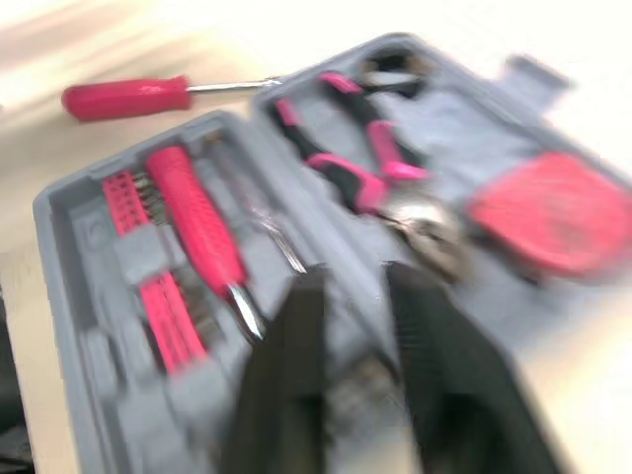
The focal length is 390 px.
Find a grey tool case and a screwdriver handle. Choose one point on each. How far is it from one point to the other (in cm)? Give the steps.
Grey tool case: pixel (145, 420), depth ≈ 14.8 cm
Screwdriver handle: pixel (134, 98), depth ≈ 26.6 cm
Gap across the image ≈ 17.7 cm
Depth gap = 26.6 − 14.8 = 11.8 cm
Distance = √(gap across the image² + depth gap²) = √(17.7² + 11.8²) = 21.3 cm
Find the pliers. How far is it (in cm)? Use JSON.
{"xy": [391, 195], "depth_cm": 18.9}
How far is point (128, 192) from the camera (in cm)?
21.0
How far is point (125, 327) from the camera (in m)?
0.166
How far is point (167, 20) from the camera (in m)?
0.347
